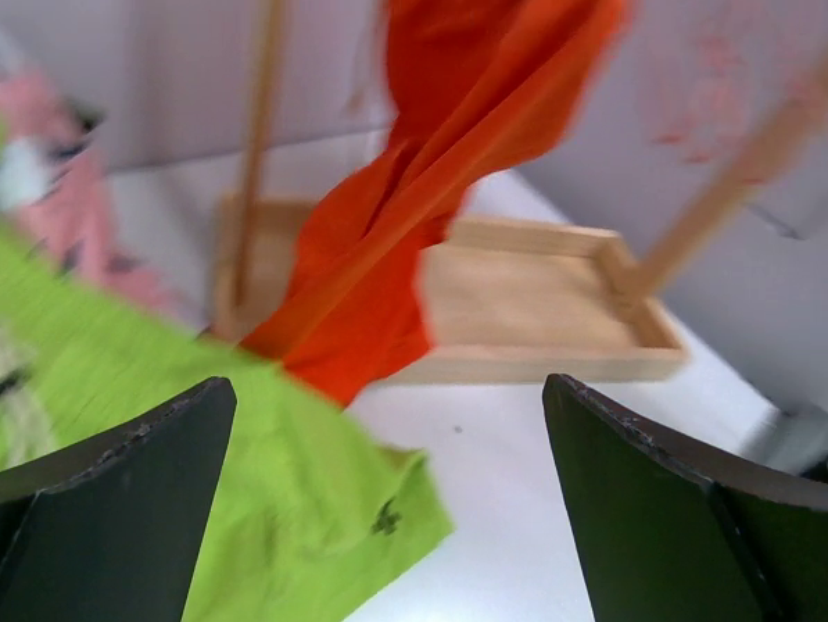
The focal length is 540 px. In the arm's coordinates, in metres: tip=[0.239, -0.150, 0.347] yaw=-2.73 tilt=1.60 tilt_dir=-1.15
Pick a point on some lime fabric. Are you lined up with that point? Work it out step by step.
Lime fabric: pixel (294, 554)
Going straight down, the gripper lands at: (281, 600)
Error right in the image ≈ 0.005 m
Error up in the image ≈ 0.027 m
Image right, in the arm's axes = (cos(yaw), sin(yaw)) = (cos(-2.73), sin(-2.73)) = (-0.916, -0.400)
Image up, in the arm's axes = (-sin(yaw), cos(yaw)) = (0.400, -0.916)
Move = error right × image right + error up × image up = 0.005 × (-0.916, -0.400) + 0.027 × (0.400, -0.916) = (0.006, -0.027) m
Target = tip + move = (0.239, -0.150) + (0.006, -0.027) = (0.245, -0.177) m
Distance to move = √(0.006² + (-0.027)²) = 0.028 m
Lined up (within 0.02 m)? 0.028 ≥ 0.02, so no
